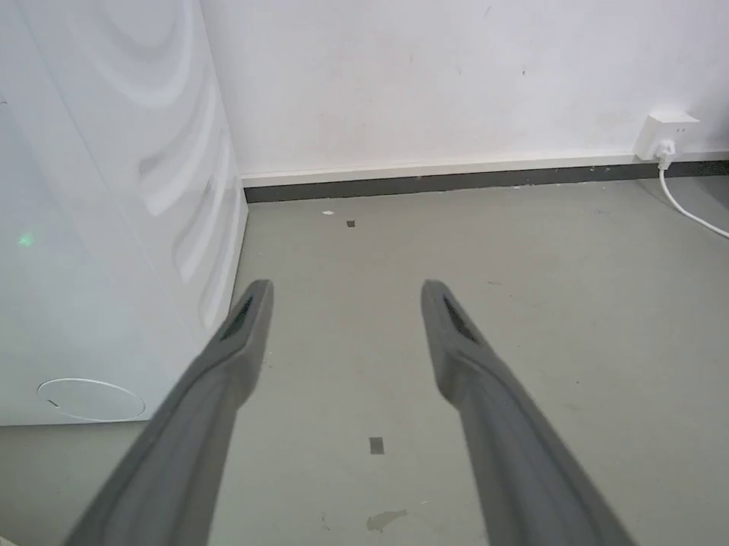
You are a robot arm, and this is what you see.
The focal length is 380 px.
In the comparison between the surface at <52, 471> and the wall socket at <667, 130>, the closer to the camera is the surface at <52, 471>.
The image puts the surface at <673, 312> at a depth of 0.623 m.
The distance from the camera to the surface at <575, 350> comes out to 0.571 m.
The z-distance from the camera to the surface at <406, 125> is 0.737 m.
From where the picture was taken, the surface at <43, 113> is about 0.205 m away.
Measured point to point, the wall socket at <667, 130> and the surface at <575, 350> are 0.547 m apart.
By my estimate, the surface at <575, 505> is 0.058 m from the camera.
